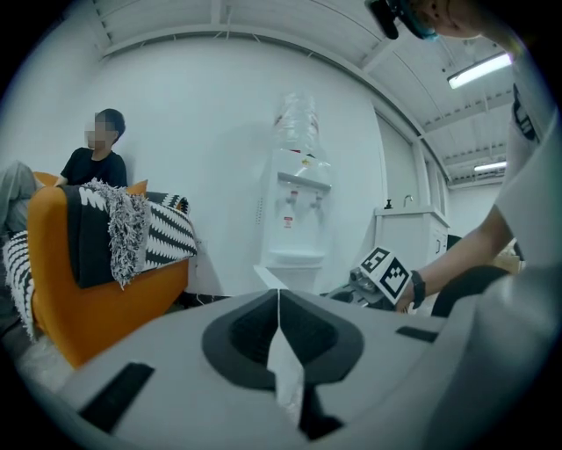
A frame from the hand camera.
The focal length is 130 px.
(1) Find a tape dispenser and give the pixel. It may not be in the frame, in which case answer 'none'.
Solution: none
